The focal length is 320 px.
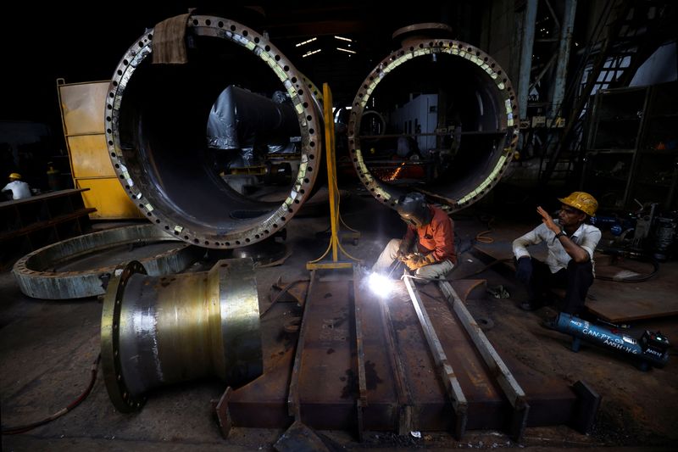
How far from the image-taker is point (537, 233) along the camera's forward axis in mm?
3094

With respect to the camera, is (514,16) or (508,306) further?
(514,16)

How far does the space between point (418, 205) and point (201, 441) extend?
255cm

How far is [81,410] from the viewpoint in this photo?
216 cm

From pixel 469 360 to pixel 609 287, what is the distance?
1.94 m

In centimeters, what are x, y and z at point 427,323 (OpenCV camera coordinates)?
(68, 75, 248)

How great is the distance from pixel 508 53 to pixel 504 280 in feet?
21.6

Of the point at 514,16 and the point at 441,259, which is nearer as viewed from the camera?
the point at 441,259

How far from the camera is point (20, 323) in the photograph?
3230mm

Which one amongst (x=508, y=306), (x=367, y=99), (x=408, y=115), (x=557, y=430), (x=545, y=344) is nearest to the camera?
(x=557, y=430)

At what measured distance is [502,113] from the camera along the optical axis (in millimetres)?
4137

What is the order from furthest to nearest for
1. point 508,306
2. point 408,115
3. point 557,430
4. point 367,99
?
point 408,115 → point 367,99 → point 508,306 → point 557,430

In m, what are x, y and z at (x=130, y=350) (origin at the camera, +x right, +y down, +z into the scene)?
(-1.25, 0.74, 1.94)

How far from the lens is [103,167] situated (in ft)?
20.3

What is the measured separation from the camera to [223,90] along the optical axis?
5.45 metres

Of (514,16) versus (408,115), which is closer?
(514,16)

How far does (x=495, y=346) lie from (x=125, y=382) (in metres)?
2.49

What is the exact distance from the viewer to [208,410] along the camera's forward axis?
6.95ft

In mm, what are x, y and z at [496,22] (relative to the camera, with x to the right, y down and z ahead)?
(4102, -5307, 8469)

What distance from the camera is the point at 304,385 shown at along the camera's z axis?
6.71 feet

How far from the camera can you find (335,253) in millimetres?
3670

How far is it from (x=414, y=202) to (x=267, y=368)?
6.57 ft

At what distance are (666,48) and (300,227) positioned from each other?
7485 millimetres
